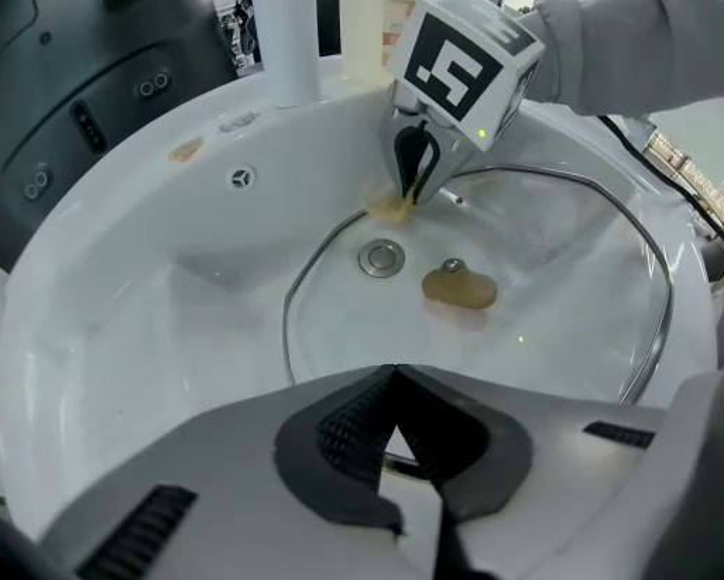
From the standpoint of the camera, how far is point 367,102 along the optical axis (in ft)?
0.604

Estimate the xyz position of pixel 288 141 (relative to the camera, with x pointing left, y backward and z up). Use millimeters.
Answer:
(75, -173, 139)

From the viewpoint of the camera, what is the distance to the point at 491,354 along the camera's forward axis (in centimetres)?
19.2

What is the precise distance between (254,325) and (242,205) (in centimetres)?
11.8

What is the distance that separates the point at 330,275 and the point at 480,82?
233 millimetres

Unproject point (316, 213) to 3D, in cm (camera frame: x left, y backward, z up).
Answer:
(5.6, -24.5, 9.0)

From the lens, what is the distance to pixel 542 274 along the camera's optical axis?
213 mm

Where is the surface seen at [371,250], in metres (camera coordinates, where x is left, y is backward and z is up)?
(-0.012, -0.275, 0.052)

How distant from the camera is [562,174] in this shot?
163mm

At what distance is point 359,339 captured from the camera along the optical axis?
223mm

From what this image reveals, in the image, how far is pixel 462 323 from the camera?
0.217m

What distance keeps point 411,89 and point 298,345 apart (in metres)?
0.244

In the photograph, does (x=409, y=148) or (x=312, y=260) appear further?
(x=312, y=260)

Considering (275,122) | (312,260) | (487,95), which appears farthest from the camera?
(312,260)

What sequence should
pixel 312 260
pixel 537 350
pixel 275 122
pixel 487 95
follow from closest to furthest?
pixel 487 95 → pixel 275 122 → pixel 537 350 → pixel 312 260

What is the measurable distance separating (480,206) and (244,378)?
341mm

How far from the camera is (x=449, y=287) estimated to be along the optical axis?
18.6cm

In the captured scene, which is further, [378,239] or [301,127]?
[378,239]

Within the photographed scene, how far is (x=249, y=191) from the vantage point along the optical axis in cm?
18.2

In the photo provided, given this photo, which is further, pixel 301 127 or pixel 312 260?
pixel 312 260

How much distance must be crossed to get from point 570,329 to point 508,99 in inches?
9.76

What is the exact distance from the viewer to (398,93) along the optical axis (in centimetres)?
11.6

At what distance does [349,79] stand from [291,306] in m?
0.283
